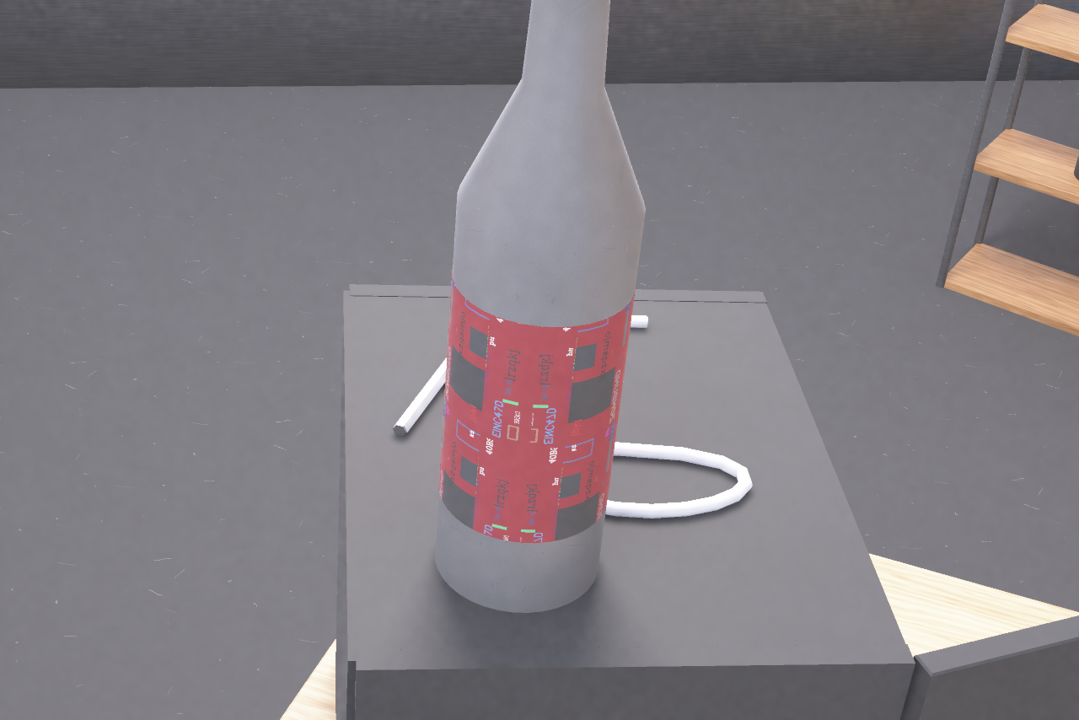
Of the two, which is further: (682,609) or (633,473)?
(633,473)

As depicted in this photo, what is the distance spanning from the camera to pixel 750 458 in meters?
0.86

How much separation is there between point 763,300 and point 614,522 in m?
0.24

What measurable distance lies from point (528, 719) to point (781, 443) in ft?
0.73

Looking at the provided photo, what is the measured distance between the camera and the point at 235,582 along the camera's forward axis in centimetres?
208.7

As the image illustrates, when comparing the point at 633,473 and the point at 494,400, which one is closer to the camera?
the point at 494,400

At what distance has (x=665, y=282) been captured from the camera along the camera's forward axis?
2.80 meters

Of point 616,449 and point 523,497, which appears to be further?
point 616,449

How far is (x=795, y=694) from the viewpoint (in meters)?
0.74

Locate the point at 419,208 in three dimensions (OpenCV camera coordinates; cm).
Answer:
(-21.1, -26.5, 294.1)

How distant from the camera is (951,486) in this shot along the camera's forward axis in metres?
2.38

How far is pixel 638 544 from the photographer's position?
2.595 ft

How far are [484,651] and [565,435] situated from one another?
10.4 cm

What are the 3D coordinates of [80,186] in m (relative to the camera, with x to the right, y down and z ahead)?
(-0.795, -0.300, 2.907)

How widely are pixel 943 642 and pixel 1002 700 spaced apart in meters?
0.43

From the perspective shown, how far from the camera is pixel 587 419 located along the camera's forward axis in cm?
69.5

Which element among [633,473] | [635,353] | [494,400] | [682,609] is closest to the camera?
[494,400]

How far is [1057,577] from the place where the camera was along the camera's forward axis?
2.23 meters

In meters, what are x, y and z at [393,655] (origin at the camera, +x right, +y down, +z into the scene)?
(-0.062, 0.126, 0.714)

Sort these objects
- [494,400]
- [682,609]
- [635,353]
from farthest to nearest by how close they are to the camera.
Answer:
[635,353] → [682,609] → [494,400]

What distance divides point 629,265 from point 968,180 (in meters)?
2.20

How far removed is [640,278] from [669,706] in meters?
2.09

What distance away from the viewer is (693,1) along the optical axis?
3395 millimetres
